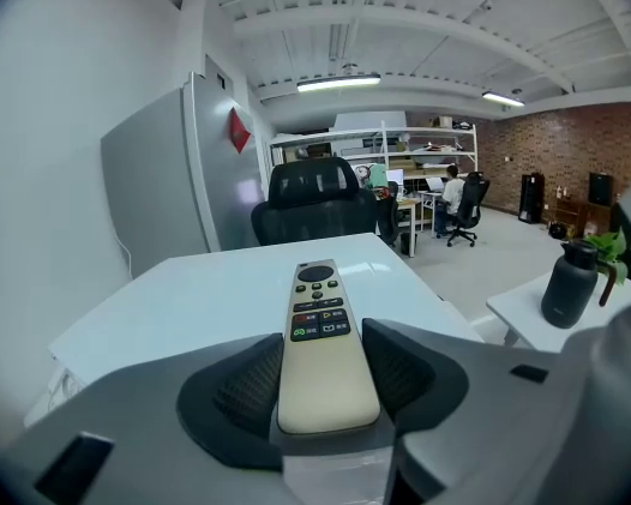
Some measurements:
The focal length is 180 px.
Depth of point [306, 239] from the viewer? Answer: About 70.9 centimetres from the camera.
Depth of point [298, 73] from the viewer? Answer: About 205.3 centimetres from the camera.
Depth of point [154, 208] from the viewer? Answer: About 48.9 centimetres from the camera.
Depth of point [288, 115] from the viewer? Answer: About 279.7 centimetres from the camera.
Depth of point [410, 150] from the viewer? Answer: About 287.9 centimetres from the camera.
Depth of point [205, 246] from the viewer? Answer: About 52.9 centimetres from the camera.
